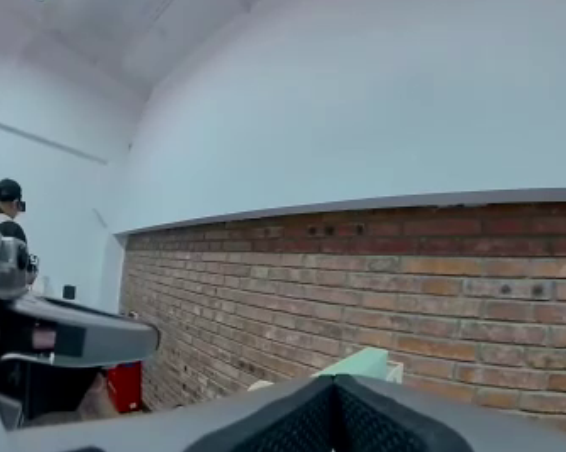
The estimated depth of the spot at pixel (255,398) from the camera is eighty-four millimetres.
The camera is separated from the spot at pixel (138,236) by two thousand two hundred thirty-eight millimetres.
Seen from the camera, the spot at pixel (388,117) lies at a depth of six hundred eighty-two millimetres.
